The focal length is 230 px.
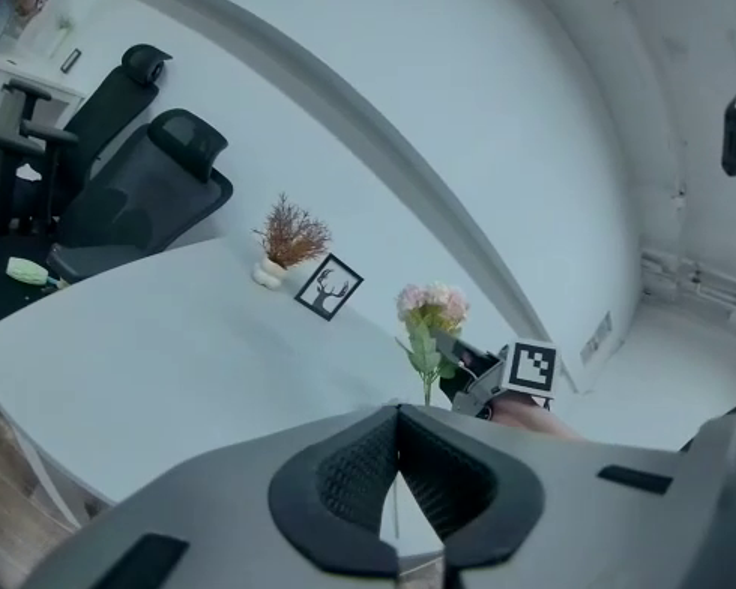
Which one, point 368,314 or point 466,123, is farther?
point 368,314

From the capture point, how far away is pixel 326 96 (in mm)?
798

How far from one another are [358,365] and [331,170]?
801 mm

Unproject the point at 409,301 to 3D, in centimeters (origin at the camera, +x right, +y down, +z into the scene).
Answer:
(6.1, 1.0, 33.0)

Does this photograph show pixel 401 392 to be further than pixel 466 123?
No

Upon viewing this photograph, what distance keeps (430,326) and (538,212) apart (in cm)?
118.1

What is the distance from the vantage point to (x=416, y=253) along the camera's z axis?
3.637 ft

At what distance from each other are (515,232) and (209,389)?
131.2 cm

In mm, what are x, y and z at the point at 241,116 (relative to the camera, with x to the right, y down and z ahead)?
(-552, -744, 763)

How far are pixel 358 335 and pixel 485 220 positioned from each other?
0.793 meters

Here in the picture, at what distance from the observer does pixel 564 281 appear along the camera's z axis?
3.922 feet

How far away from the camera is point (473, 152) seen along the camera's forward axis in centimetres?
84.3

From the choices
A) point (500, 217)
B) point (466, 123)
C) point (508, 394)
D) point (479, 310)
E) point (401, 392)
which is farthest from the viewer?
point (479, 310)

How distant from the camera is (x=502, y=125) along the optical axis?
813 mm

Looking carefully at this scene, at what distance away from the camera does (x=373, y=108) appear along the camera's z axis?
2.441 ft

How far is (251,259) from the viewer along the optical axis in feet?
2.460

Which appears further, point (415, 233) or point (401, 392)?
point (415, 233)

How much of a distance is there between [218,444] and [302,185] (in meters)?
0.953

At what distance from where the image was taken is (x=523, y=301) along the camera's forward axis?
1254 millimetres

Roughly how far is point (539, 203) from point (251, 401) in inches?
57.11

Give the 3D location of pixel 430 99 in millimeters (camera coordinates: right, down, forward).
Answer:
(232, -803, 741)

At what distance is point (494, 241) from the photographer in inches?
39.47

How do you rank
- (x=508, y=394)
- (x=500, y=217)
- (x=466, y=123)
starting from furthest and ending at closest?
(x=500, y=217), (x=466, y=123), (x=508, y=394)
